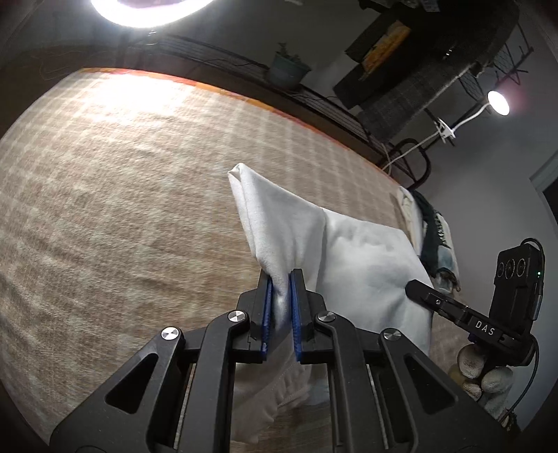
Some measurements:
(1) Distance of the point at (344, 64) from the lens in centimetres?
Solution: 102.0 cm from the camera.
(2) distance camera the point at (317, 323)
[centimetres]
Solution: Close to 7.7 cm.
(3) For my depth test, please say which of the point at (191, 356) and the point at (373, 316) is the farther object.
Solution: That would be the point at (373, 316).
